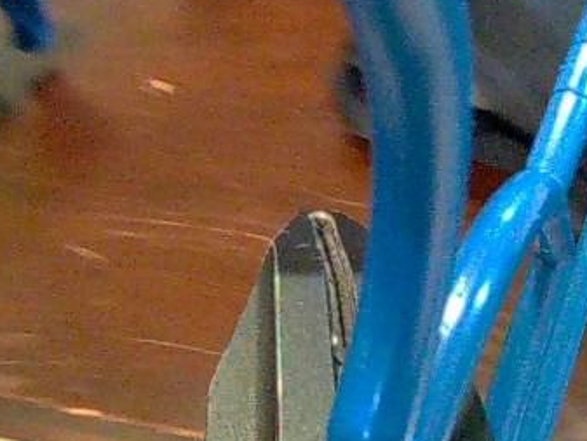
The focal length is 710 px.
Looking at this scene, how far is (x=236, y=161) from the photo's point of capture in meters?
0.386

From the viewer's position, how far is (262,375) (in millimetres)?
77

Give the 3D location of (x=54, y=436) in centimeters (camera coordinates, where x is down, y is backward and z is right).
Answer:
(8.1, -27.5, -9.1)

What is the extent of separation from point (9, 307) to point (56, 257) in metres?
0.034

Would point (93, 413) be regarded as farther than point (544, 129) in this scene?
Yes

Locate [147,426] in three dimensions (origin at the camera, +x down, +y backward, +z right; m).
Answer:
(0.074, -0.264, -0.053)

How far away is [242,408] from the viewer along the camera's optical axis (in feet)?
0.246

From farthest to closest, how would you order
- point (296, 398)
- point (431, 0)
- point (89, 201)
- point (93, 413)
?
point (89, 201), point (93, 413), point (296, 398), point (431, 0)

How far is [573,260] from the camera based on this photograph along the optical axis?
0.403 feet

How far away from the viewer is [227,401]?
76mm

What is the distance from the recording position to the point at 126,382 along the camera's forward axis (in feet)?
0.918

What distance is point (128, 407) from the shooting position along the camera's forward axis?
0.891ft

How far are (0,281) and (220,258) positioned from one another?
0.347 ft

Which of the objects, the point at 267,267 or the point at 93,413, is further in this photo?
the point at 93,413

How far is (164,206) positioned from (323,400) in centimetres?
29.8

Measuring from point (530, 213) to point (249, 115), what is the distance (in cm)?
34.7

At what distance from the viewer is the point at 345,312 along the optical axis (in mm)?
81
